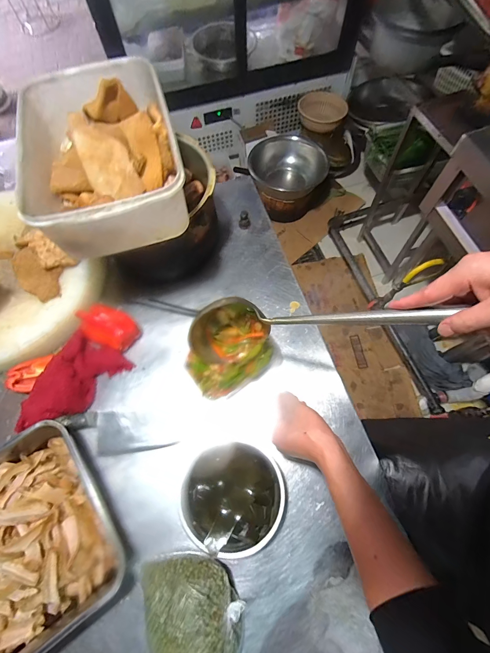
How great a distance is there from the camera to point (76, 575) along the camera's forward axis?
412mm

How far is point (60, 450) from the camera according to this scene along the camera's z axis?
1.596ft

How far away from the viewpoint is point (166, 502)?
0.495 metres

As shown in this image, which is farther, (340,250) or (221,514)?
(340,250)

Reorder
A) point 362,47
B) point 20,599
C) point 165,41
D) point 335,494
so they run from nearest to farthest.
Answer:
point 335,494
point 20,599
point 165,41
point 362,47

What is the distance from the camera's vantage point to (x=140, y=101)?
1.668 feet

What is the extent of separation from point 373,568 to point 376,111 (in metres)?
1.797

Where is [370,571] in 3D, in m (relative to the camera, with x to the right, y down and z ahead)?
(0.118, 0.229, 0.279)

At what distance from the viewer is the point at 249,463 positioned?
454 mm

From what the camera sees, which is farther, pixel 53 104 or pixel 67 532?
pixel 53 104

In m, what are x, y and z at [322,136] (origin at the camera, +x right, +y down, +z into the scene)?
(0.395, -0.971, 1.518)

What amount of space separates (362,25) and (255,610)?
1821 millimetres

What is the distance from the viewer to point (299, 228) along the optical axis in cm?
164.4

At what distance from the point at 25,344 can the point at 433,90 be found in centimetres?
155.7

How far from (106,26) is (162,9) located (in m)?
0.185

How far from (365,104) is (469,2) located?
88.5 centimetres

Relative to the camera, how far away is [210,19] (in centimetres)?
106.6

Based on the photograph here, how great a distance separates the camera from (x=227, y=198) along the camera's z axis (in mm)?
720

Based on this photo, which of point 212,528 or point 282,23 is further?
point 282,23

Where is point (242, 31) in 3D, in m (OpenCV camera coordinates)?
(-0.011, -1.100, 1.110)

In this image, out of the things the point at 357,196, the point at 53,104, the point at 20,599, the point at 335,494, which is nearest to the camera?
the point at 335,494

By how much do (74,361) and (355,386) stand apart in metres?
1.123

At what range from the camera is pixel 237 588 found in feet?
1.379
